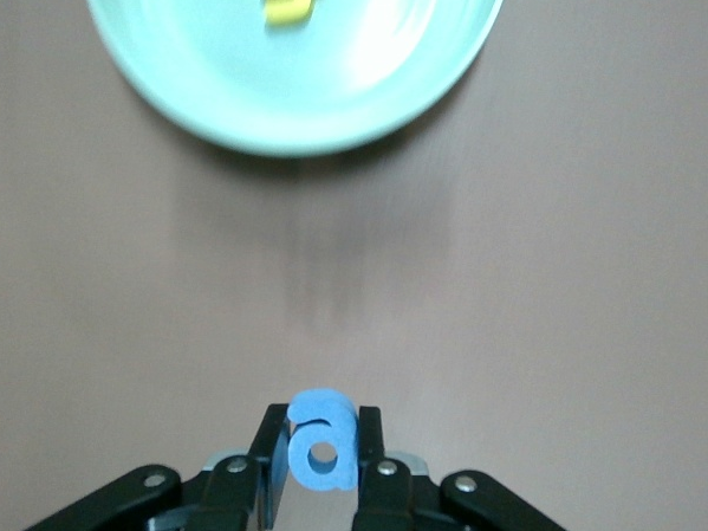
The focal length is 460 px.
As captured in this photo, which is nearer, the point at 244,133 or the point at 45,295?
the point at 244,133

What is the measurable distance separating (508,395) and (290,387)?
4.47 inches

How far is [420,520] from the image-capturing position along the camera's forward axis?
105 mm

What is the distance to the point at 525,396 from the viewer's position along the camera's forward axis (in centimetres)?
23.5

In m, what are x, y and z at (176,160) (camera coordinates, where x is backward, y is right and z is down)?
(-0.239, -0.092, -0.055)

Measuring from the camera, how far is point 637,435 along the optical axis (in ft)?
0.77

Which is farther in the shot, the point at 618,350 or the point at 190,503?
the point at 618,350

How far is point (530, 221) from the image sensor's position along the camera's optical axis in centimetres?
23.5

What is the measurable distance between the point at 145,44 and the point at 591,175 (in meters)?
0.23

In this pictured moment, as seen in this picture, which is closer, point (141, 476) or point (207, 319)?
point (141, 476)

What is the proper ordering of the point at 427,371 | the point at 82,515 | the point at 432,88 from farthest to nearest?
the point at 427,371 → the point at 432,88 → the point at 82,515

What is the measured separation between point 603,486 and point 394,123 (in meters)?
0.21

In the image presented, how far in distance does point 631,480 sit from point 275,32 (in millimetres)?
293

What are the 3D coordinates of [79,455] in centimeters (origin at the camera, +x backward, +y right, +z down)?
(-24.1, -14.7, 10.2)

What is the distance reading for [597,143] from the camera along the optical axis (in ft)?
0.77

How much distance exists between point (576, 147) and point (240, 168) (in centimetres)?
17.3

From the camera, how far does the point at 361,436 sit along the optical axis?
0.449 feet

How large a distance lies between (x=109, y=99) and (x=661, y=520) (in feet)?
1.19

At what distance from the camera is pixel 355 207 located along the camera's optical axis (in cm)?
23.6

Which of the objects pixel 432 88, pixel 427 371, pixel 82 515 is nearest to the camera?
pixel 82 515

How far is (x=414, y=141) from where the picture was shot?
236 millimetres

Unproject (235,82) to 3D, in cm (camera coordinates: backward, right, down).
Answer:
(-23.0, -5.9, -9.2)

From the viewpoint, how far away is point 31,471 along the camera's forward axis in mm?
242
